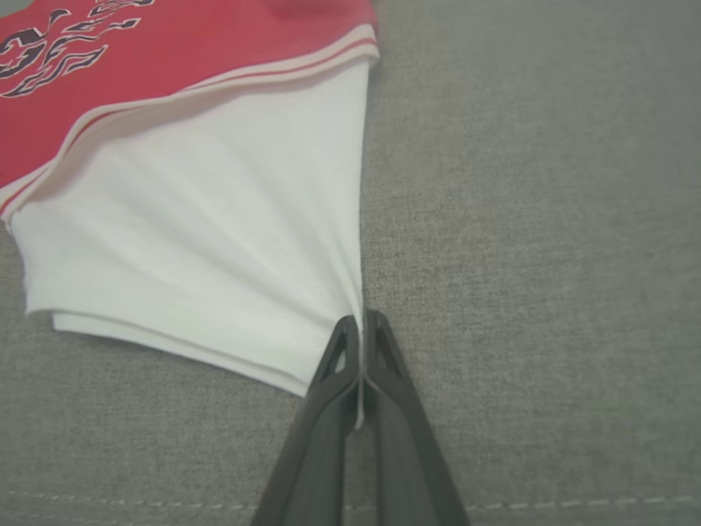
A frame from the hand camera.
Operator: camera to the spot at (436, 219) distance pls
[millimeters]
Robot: 110mm
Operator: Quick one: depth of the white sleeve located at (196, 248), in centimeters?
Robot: 12.0cm
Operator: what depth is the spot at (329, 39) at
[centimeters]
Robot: 13.4cm
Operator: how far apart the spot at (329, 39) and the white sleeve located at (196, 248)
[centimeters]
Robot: 9.1cm
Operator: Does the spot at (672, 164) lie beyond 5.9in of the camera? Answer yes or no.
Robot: No
